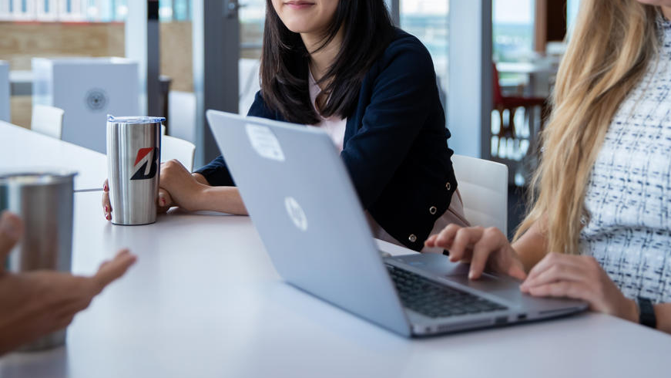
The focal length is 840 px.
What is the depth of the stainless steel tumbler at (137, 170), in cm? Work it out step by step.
Endpoints: (134, 116), (132, 225)
Actual size ≈ 17.3 cm
Apparent size = √((134 - 132)² + (225 - 116)²) = 109 px
Depth = focal length · actual size / apparent size = 840 · 17.3 / 109 = 133.3 cm
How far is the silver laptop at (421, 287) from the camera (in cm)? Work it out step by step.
Endpoints: (210, 110), (532, 322)
Actual size ≈ 39.5 cm
Apparent size = √((532 - 210)² + (322 - 110)²) = 386 px
Depth = focal length · actual size / apparent size = 840 · 39.5 / 386 = 86.0 cm
